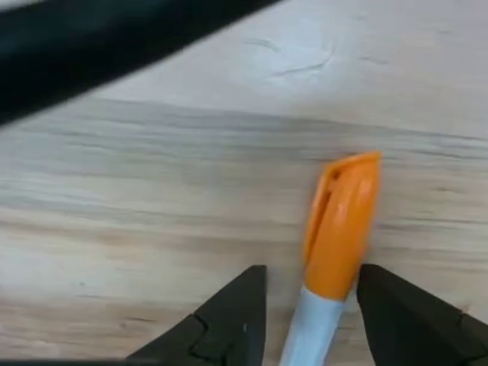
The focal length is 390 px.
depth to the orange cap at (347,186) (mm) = 91
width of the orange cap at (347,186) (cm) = 1.4
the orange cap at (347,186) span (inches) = 1.3
